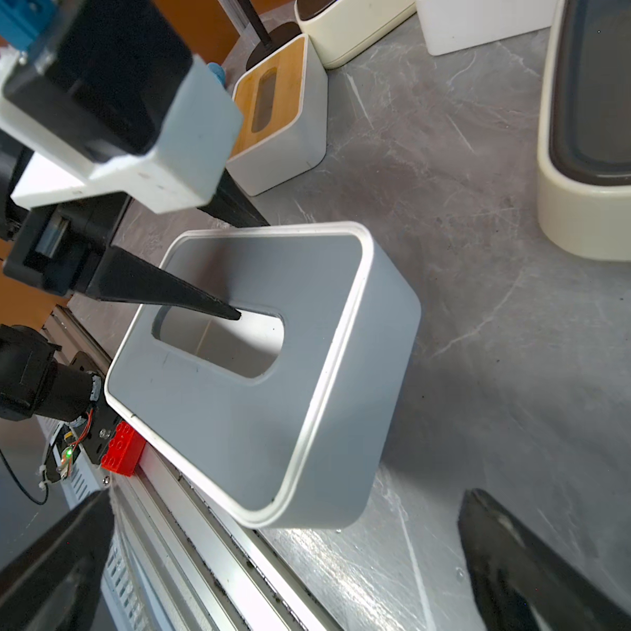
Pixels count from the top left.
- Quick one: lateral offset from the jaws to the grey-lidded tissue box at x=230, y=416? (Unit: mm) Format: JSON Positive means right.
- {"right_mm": -27}
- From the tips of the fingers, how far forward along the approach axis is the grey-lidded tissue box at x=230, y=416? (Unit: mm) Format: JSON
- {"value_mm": 63}
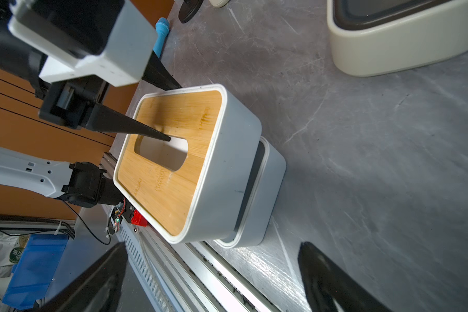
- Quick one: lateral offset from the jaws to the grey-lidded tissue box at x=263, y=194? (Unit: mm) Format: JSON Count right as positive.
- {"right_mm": 56}
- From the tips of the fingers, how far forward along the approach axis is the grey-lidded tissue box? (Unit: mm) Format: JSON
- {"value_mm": 98}
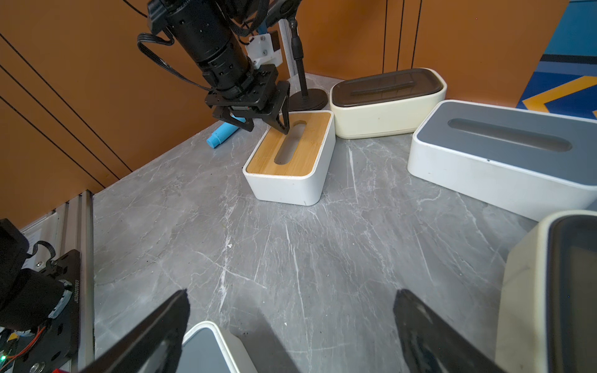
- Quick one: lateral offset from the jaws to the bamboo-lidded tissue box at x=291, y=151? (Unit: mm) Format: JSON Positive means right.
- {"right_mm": -5}
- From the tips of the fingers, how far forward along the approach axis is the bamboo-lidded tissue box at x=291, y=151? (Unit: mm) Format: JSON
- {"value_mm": 294}
